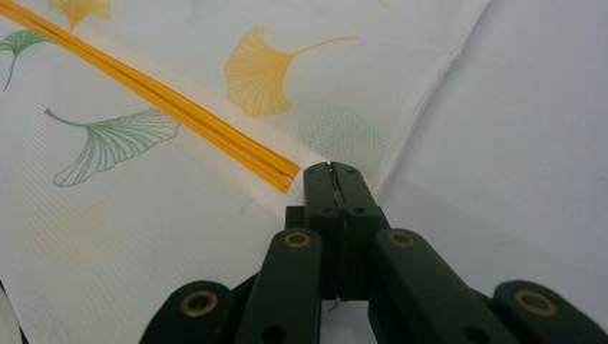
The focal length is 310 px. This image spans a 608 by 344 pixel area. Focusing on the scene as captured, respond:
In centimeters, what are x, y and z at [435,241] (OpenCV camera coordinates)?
(4.3, 2.3, 10.0)

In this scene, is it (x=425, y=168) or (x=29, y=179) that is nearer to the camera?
(x=425, y=168)

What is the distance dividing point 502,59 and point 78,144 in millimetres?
187

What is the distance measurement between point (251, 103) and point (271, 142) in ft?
0.109

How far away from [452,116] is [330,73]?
5.2 cm

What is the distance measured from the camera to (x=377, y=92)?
0.125 m

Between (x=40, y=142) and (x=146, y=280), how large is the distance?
0.108m

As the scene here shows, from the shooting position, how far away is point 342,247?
73 mm

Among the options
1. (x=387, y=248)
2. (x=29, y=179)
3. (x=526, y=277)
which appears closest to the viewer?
(x=387, y=248)

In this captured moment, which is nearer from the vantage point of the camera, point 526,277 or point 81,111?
point 526,277

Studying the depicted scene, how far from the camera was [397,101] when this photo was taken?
4.80 inches

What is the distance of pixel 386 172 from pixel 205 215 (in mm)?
66

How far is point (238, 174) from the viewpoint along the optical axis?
0.112 metres

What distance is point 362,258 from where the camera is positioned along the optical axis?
0.073 meters

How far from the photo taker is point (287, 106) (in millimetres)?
132

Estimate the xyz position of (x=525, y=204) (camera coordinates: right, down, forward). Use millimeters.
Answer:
(71, 10, 98)

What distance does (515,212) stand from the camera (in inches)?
3.87

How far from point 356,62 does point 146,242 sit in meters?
0.108

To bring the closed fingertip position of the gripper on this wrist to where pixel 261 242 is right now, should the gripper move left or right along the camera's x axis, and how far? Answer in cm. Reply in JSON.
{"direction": "left", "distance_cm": 2.2}

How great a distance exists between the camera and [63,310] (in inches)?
4.07

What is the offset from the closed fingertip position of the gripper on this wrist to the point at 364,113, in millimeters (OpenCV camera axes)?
(15, -29, 11)

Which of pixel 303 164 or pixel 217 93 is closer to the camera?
pixel 303 164

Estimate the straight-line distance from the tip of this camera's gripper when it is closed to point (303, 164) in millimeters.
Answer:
15

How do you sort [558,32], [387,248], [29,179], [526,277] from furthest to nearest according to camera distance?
[29,179], [558,32], [526,277], [387,248]

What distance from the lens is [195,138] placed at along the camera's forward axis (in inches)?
5.40

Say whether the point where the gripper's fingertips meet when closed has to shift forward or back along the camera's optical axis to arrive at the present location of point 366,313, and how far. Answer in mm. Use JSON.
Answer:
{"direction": "back", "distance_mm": 28}

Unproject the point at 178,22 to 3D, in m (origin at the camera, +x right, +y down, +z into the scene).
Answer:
(-0.069, -0.082, 0.170)
